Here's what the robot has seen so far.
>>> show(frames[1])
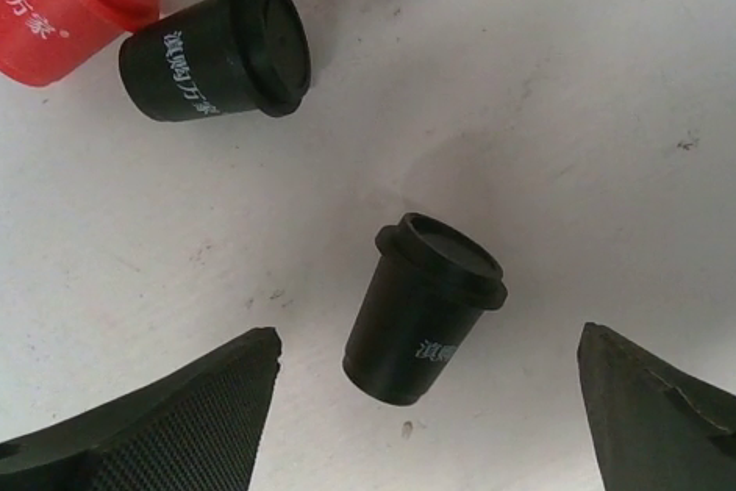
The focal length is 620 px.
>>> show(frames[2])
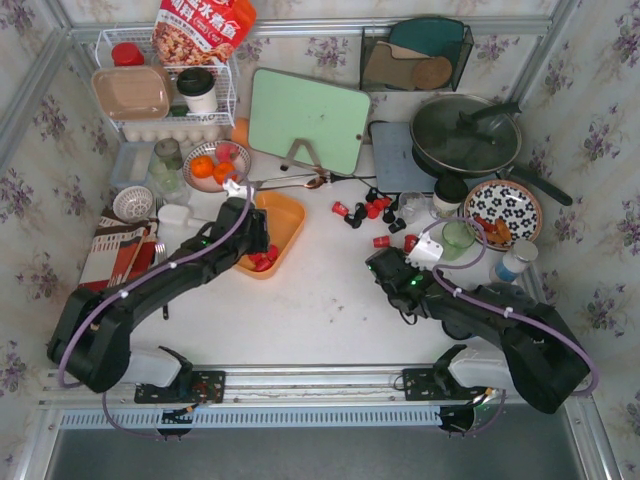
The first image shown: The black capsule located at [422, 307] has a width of 29 millimetres.
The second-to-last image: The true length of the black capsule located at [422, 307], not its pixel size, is 49 millimetres.
